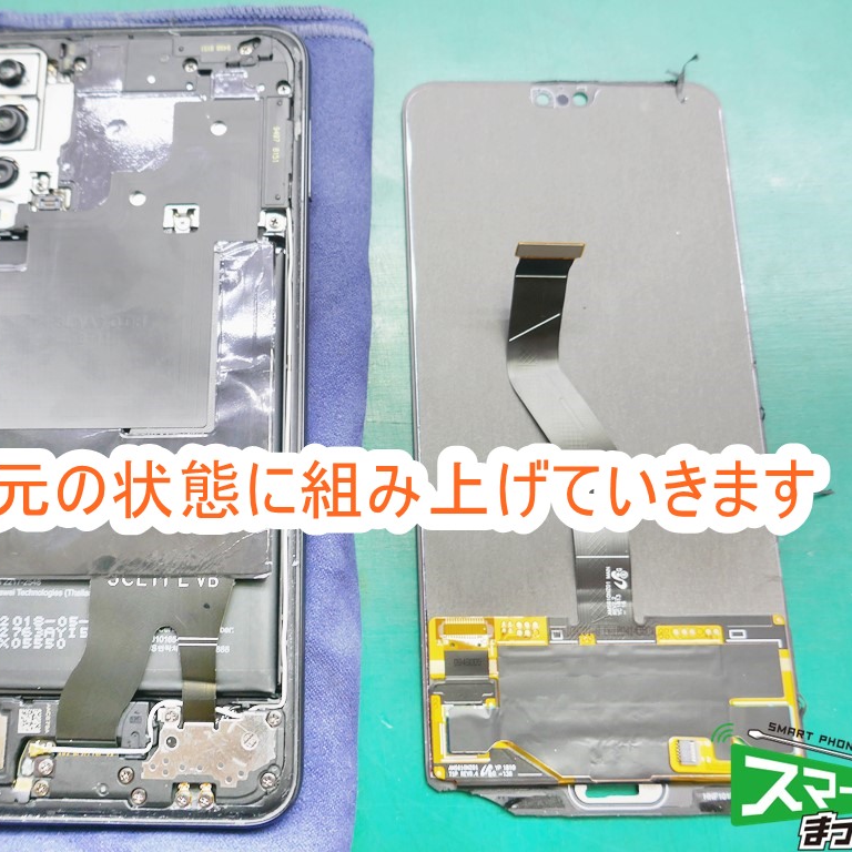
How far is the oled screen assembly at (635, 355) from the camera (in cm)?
17.8
